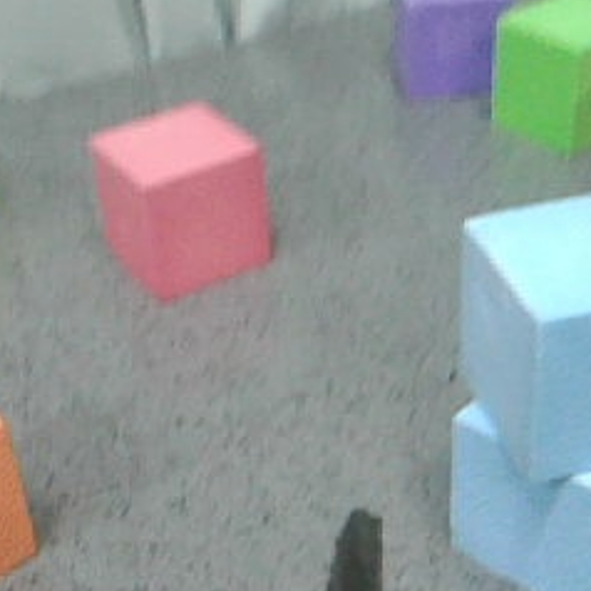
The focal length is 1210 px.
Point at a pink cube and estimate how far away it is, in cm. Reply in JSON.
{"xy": [184, 202], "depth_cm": 54.6}
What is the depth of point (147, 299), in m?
0.57
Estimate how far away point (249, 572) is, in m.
0.43
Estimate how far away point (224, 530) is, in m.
0.45
